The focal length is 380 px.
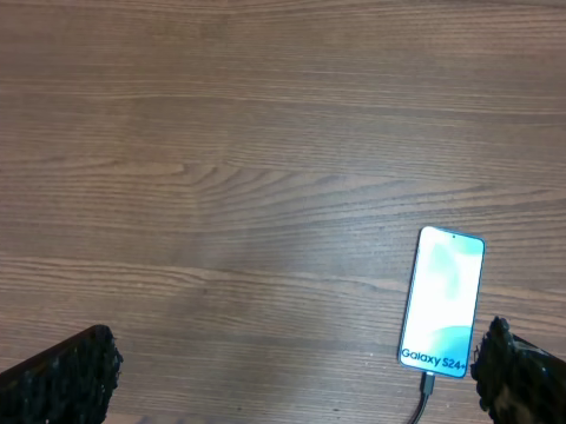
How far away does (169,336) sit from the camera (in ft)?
1.427

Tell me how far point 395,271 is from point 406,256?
0.022m

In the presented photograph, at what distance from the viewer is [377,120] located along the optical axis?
472 mm

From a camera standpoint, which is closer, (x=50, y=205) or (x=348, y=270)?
(x=348, y=270)

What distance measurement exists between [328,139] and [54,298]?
14.50 inches

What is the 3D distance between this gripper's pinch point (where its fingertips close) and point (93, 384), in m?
0.048

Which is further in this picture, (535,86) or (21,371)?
(535,86)

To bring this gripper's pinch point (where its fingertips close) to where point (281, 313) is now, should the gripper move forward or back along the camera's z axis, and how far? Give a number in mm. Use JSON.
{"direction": "forward", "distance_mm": 339}

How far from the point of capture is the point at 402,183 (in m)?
0.456

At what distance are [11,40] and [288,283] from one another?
477mm

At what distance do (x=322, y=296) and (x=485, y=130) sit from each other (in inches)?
11.37

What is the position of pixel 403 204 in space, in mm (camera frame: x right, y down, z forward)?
(145, -9, 451)

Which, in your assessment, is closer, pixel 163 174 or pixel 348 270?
pixel 348 270

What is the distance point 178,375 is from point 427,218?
0.335 meters

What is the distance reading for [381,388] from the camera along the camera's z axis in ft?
1.359

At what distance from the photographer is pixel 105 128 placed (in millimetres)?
485

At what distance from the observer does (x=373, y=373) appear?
16.43 inches

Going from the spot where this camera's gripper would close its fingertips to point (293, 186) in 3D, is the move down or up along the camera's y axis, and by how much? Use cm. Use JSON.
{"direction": "up", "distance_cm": 6.4}

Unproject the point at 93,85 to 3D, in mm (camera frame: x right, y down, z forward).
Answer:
(-239, -161, 497)

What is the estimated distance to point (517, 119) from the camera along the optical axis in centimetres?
46.5

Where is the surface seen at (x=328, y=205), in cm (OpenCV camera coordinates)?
(5.5, -0.8, 45.5)

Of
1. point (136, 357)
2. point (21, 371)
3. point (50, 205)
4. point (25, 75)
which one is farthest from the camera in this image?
point (25, 75)

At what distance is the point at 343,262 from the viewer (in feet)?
1.448

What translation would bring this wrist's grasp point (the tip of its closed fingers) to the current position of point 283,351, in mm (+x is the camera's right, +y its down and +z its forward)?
(-3, 122, 331)

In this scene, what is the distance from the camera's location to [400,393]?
0.412 m

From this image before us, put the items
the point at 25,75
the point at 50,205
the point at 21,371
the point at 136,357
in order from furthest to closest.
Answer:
1. the point at 25,75
2. the point at 50,205
3. the point at 136,357
4. the point at 21,371

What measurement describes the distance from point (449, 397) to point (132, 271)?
0.384 metres
